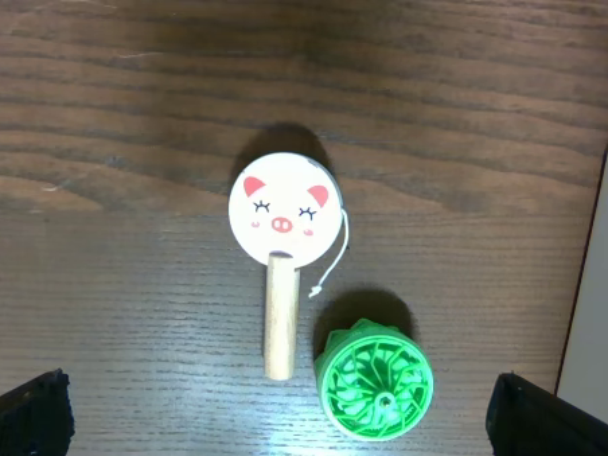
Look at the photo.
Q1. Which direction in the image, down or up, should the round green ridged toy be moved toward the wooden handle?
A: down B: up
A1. B: up

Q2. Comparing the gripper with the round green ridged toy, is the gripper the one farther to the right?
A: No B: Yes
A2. A: No

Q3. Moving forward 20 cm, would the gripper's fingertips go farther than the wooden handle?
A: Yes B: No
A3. A: Yes

